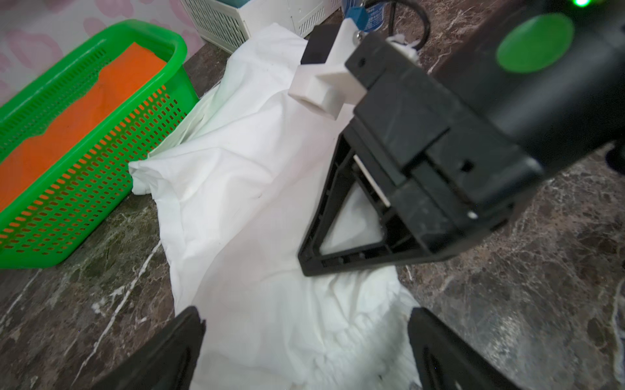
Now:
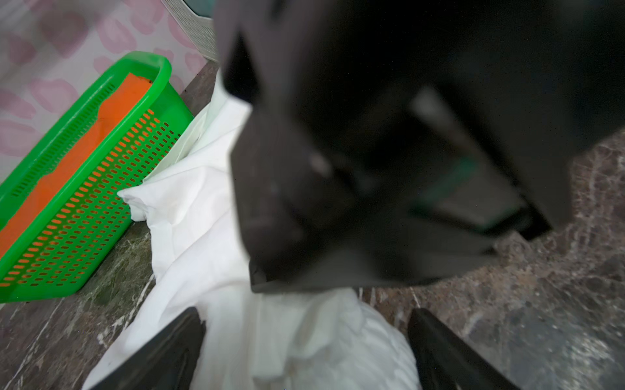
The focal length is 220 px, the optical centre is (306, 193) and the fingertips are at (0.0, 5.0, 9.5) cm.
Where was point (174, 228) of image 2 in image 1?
[182, 204]
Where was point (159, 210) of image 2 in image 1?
[173, 185]
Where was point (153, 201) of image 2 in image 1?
[170, 175]
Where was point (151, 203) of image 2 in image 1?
[169, 178]
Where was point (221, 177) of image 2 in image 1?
[236, 160]
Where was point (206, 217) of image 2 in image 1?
[219, 197]
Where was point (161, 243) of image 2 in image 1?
[168, 217]
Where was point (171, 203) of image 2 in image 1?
[184, 180]
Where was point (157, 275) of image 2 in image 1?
[166, 247]
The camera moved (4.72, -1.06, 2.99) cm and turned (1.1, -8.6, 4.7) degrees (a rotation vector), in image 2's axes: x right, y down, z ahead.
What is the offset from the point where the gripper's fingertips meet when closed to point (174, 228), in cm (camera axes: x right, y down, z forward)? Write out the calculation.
Same point in image 1: (182, 204)
Lens distortion: small
Without the rotation = (182, 204) rotated by (-1.1, 8.6, -4.7) degrees = (224, 216)
Shift in x = 224 − 174 = 50 px
Pixels from centre = 224 − 306 = -82 px
Depth = (focal length × move right − pixels from centre × move ahead) ÷ shift = (220 × 4.72 − (-82) × 2.99) ÷ 50 = (1038.4 − (-245.18)) ÷ 50 = 1283.58 ÷ 50 = 25.7 cm
Right of the camera ≈ -15.6 cm
Down from the camera ≈ 3.8 cm
Offset = (right, down, depth) − fingertips = (-15.6, 3.8, 25.7) − (0.0, 5.0, 9.5) = (-15.6, -1.2, 16.2) cm
Between the fingers? no
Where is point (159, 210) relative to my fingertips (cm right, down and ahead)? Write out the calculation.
Same point in image 1: (173, 185)
Lens distortion: small
Without the rotation = (173, 185) rotated by (-1.1, 8.6, -4.7) degrees = (215, 198)
Shift in x = 215 − 159 = 56 px
Pixels from centre = 215 − 306 = -91 px
Depth = (focal length × move right − pixels from centre × move ahead) ÷ shift = (220 × 4.72 − (-91) × 2.99) ÷ 56 = (1038.4 − (-272.09)) ÷ 56 = 1310.49 ÷ 56 = 23.4 cm
Right of the camera ≈ -15.7 cm
Down from the camera ≈ 1.6 cm
Offset = (right, down, depth) − fingertips = (-15.7, 1.6, 23.4) − (0.0, 5.0, 9.5) = (-15.7, -3.4, 13.9) cm
Between the fingers? no
